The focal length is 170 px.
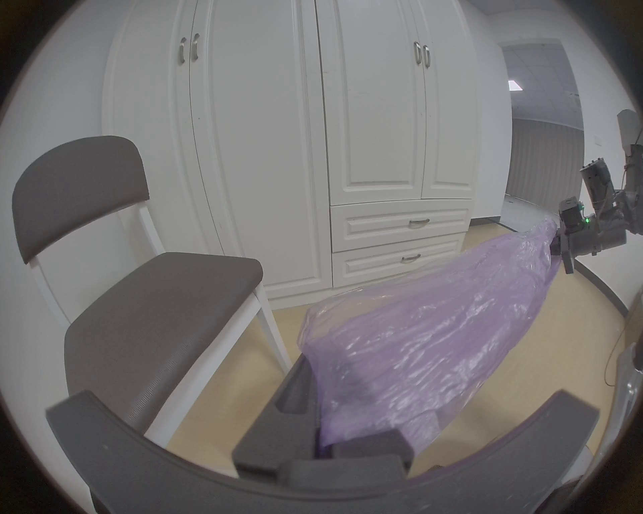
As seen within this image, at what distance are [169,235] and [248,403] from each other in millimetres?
626

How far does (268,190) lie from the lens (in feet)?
1.69

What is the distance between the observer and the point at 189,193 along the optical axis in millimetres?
455

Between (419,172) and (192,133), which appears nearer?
(192,133)

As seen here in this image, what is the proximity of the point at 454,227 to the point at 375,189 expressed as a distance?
0.53 meters

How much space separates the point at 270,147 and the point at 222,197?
0.21m

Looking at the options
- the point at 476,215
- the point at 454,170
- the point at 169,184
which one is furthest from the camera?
the point at 476,215

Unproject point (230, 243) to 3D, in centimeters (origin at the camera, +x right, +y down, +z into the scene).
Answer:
(-31.9, -5.3, 57.1)

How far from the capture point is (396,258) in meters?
0.77

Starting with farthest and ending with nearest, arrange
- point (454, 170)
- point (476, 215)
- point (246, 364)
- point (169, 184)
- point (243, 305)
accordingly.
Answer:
point (476, 215) > point (454, 170) > point (246, 364) > point (169, 184) > point (243, 305)

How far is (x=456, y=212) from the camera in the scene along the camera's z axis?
711mm

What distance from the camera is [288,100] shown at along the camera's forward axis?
1.287 ft

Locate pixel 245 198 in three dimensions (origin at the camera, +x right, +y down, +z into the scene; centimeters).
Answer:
(-23.9, -19.0, 51.1)

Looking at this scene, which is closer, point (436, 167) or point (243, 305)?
point (243, 305)

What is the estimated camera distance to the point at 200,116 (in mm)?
353

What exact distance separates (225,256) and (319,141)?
16.95 inches

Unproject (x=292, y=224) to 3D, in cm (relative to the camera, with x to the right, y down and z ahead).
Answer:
(-9.9, -11.5, 59.0)

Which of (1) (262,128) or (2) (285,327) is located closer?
(1) (262,128)

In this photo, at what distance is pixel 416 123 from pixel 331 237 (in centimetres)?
54.3

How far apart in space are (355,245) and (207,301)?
1.863 feet

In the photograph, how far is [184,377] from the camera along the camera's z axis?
14.6 centimetres

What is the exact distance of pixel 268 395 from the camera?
0.45 m

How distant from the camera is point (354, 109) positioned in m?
0.44
